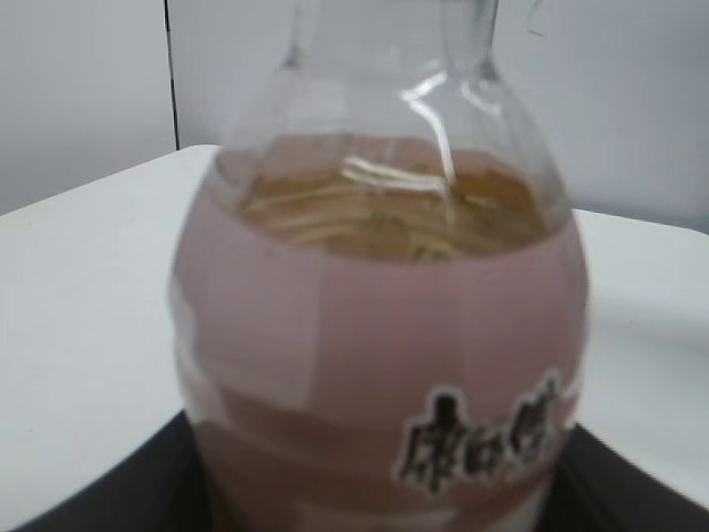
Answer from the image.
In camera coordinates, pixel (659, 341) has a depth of 12.1 in.
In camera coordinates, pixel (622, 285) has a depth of 14.2 in.
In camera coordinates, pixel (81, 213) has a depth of 17.2 in.
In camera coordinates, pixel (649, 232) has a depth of 17.1 in.
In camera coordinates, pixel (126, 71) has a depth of 21.8 in.
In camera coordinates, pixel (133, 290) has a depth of 13.5 in.
